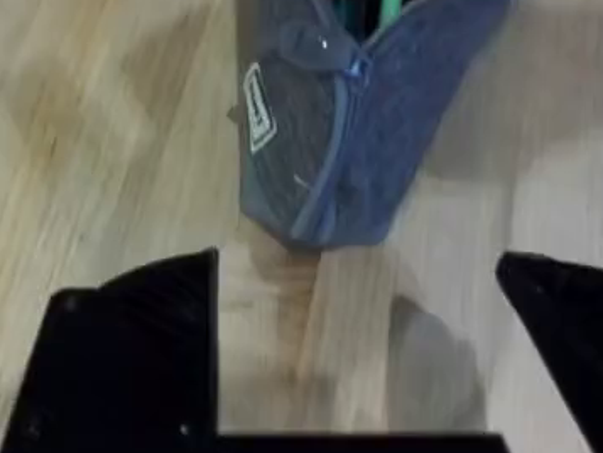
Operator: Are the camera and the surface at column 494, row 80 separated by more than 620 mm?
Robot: No
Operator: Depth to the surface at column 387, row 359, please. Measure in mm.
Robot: 302 mm
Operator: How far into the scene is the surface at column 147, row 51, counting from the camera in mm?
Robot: 327 mm
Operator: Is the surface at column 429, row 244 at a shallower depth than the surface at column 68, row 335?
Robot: No
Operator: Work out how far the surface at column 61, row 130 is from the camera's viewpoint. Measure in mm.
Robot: 305 mm
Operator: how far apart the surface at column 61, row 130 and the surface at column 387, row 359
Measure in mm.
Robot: 199 mm
